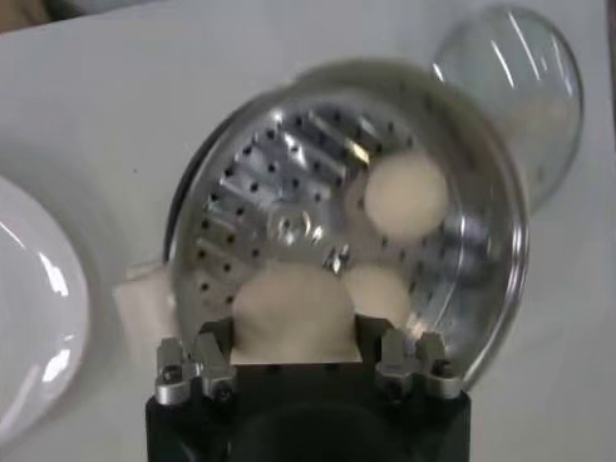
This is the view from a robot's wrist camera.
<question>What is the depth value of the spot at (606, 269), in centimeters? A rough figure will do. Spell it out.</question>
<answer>Seventy-four centimetres</answer>
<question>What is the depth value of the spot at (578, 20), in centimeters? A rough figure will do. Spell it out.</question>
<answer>Sixty-two centimetres</answer>
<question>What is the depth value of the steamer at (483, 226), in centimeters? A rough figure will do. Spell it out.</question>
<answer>Thirty-nine centimetres</answer>
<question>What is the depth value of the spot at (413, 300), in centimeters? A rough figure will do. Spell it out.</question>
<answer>Forty-one centimetres</answer>
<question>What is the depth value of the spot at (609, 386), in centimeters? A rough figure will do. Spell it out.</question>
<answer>Seventy-seven centimetres</answer>
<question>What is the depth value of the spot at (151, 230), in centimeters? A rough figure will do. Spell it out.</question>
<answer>Forty-six centimetres</answer>
